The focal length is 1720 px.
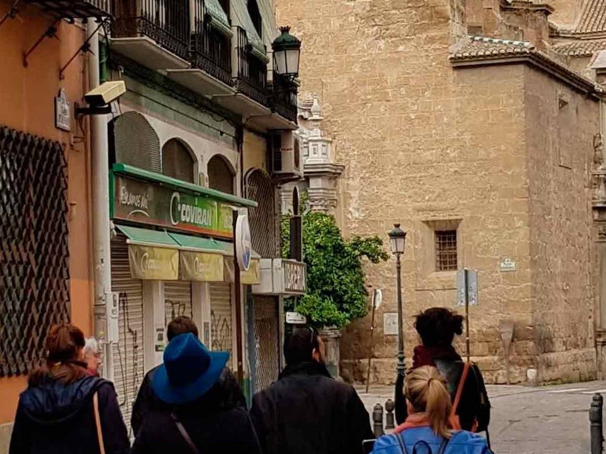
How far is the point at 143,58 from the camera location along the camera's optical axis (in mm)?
19533

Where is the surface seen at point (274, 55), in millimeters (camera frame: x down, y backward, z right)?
(-2513, -25245, -421)

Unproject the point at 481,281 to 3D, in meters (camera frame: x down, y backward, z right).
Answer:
(1.57, -49.34, 5.13)

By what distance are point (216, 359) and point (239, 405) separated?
22cm

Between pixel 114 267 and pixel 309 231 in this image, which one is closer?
pixel 114 267

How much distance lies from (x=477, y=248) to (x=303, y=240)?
5653 mm

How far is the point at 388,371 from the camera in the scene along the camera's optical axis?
159 feet

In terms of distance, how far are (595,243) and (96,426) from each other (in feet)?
164

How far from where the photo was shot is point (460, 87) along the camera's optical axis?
50115 millimetres

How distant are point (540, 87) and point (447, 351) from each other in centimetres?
4168

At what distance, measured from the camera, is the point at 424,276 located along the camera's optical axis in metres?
49.5

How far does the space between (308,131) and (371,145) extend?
1891mm

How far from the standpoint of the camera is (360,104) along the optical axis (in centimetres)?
5098

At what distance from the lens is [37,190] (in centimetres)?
1649

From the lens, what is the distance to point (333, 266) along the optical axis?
4669cm

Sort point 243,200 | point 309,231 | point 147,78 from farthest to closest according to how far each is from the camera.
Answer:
point 309,231
point 243,200
point 147,78

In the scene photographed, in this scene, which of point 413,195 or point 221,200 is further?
point 413,195

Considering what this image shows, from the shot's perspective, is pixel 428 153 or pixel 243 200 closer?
pixel 243 200

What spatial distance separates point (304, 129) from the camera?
50.7m

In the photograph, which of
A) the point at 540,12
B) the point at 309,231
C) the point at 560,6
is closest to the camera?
the point at 309,231

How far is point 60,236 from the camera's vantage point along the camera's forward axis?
1708 cm

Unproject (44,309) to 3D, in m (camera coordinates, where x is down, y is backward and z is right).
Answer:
(0.78, -16.58, -2.45)

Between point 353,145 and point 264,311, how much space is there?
24116 mm
